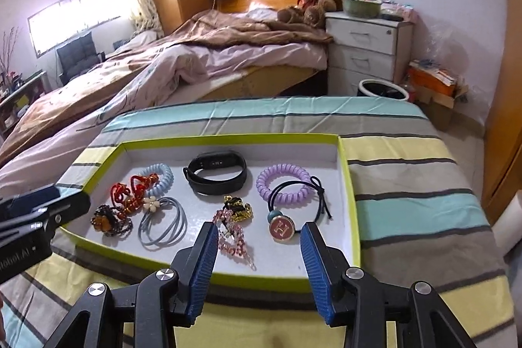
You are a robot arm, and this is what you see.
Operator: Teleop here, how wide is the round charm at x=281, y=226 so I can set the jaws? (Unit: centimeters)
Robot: Roughly 2.0 centimeters
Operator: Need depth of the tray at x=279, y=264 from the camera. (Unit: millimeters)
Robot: Roughly 171 millimeters
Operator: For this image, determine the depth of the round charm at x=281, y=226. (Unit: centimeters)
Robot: Roughly 18.3 centimeters
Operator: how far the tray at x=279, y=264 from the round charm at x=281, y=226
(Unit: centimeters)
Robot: Roughly 3.0 centimeters
